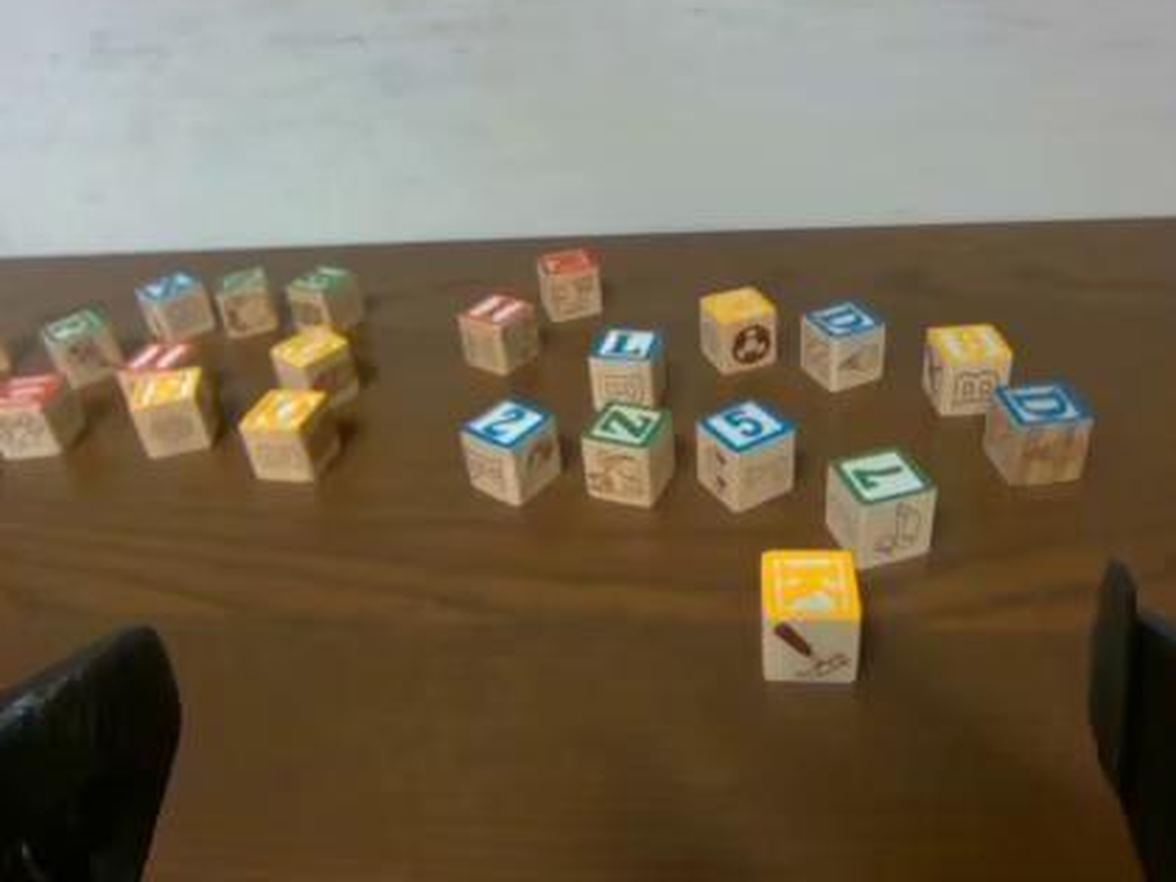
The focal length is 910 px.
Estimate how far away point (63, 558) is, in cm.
38.0
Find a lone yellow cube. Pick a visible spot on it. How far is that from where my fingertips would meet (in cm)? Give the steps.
Where the fingertips would meet: at (615, 706), depth: about 9.5 cm
Lone yellow cube: at (810, 609), depth: about 28.3 cm
Forward = object depth - fingertip depth = 28.3 - 9.5 = 18.8 cm
Right of the fingertips: about 6.0 cm
Down from the fingertips: about 3.9 cm
Distance = sqrt(forward^2 + right^2 + down^2) = sqrt(18.8^2 + 6.0^2 + 3.9^2) = 20.1 cm
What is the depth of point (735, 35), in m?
0.553
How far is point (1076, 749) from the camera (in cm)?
26.8
